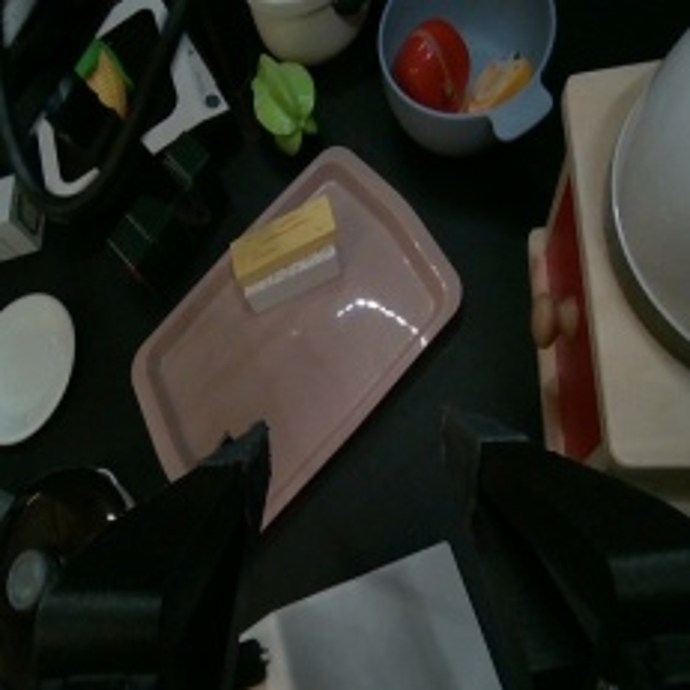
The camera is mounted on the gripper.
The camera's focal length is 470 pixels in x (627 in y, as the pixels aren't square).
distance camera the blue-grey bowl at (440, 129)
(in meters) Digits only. 0.311
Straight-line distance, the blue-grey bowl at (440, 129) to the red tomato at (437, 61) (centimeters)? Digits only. 4.1
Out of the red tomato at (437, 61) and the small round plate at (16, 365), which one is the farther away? small round plate
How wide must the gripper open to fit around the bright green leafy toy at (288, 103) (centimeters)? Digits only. 4.8
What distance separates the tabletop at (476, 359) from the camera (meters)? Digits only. 0.307
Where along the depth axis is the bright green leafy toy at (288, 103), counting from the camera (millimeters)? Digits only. 356
